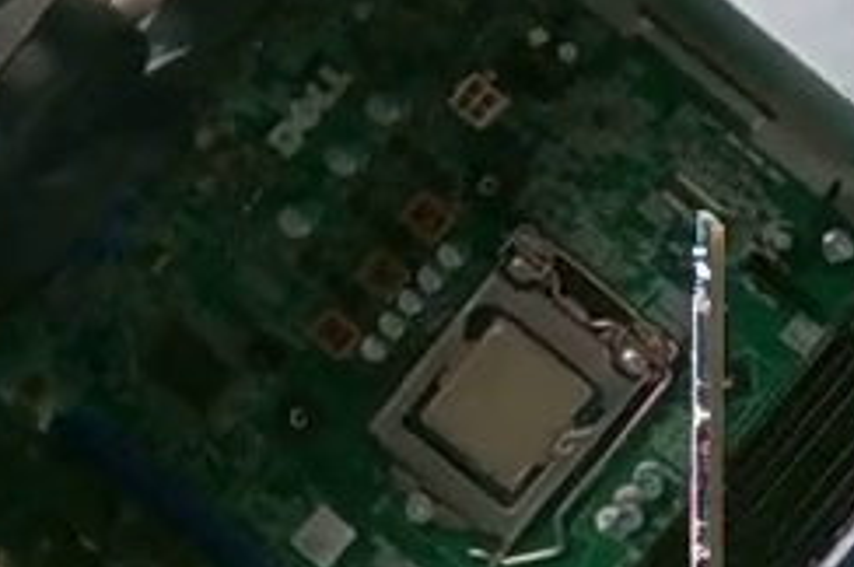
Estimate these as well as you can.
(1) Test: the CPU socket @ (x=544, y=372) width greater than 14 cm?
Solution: No
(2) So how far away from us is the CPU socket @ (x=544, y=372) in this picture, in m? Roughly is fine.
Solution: 0.34 m
